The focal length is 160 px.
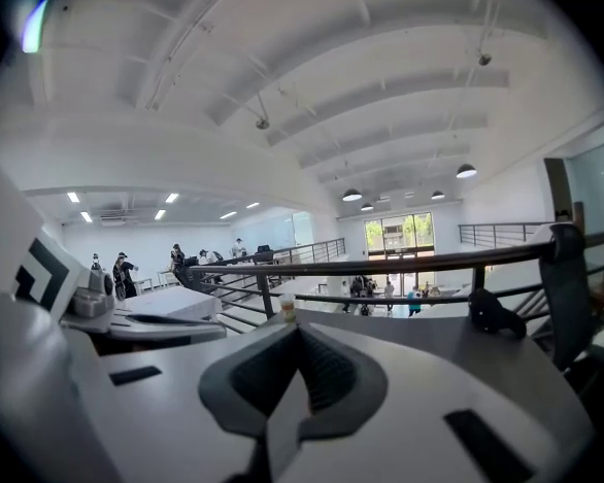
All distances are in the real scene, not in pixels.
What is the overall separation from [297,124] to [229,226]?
516.4cm

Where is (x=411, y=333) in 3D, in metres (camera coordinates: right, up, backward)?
(0.458, -0.376, -0.511)

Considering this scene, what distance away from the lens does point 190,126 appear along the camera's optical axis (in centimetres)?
197.7

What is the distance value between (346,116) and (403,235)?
17.455 ft

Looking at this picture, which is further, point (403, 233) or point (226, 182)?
point (403, 233)

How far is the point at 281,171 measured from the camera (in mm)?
4307

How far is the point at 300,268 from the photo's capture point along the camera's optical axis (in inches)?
40.42

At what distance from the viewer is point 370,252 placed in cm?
680.4

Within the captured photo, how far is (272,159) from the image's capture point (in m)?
3.979

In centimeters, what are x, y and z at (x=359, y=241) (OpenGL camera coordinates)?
(266.1, 0.9, -703.6)

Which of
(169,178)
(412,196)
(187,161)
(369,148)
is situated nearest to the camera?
(169,178)

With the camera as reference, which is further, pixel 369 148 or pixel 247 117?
pixel 369 148

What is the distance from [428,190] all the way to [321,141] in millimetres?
5139

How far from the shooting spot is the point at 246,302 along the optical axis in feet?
9.859

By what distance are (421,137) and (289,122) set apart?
147.02 inches

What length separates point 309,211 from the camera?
5.808m

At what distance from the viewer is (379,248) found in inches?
261.58

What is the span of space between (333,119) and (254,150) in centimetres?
202.9

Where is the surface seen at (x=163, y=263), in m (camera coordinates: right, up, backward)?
(-5.583, -0.817, -5.025)

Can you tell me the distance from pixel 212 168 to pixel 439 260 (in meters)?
3.281

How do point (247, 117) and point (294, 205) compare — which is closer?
point (247, 117)

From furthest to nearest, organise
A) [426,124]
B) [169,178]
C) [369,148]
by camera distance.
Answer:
[369,148]
[426,124]
[169,178]

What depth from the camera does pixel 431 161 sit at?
438.5 cm
